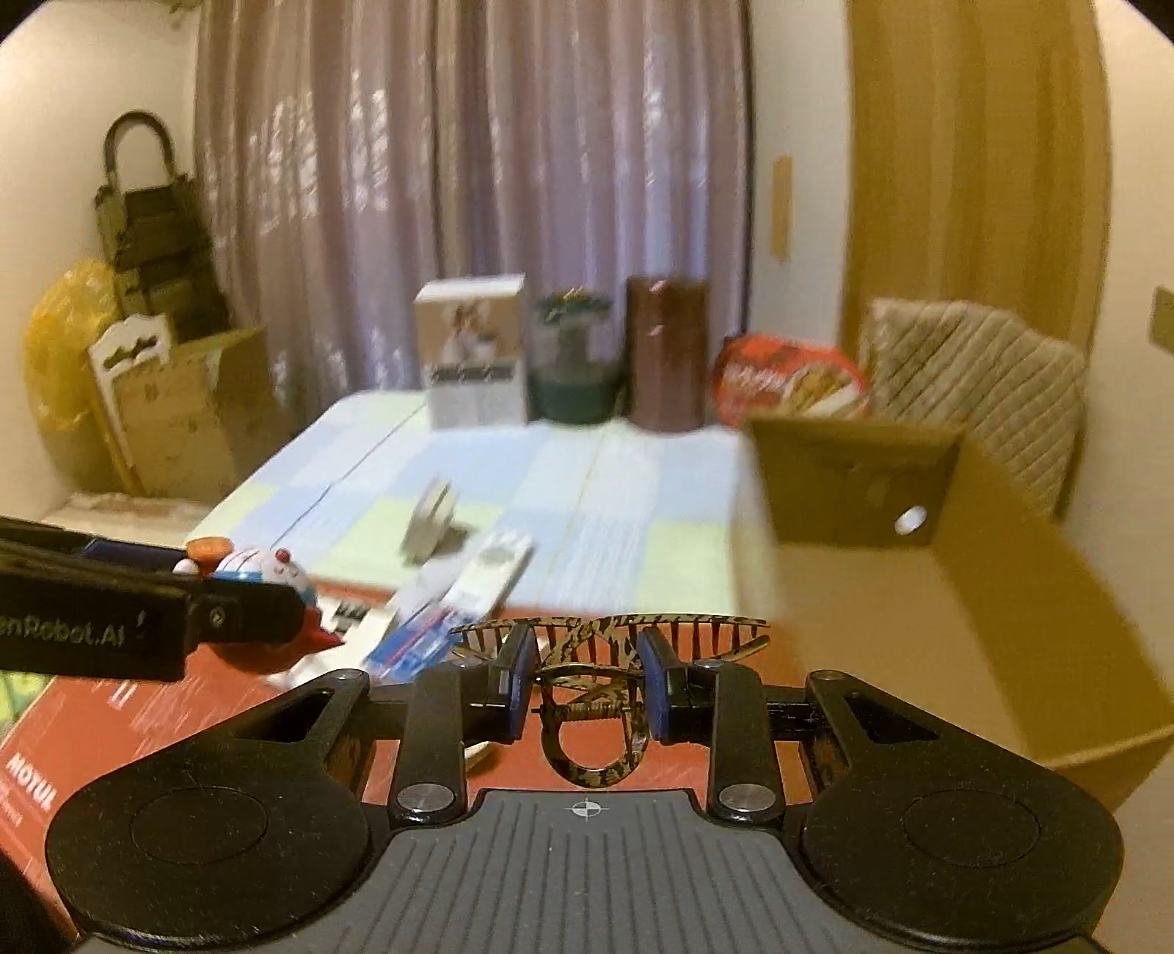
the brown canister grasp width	10 cm
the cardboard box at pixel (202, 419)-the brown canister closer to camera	The brown canister
